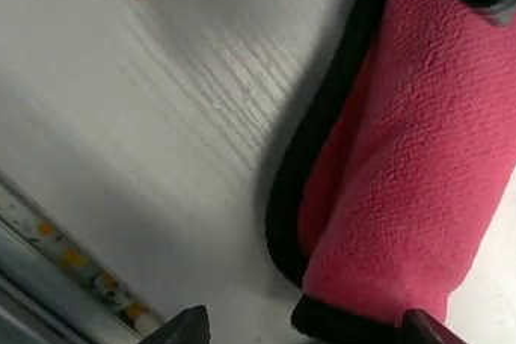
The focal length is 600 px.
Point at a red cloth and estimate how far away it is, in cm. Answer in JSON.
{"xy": [426, 144], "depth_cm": 14.7}
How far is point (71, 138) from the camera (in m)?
0.15
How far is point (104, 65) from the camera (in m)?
0.15
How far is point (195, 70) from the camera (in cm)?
15.8
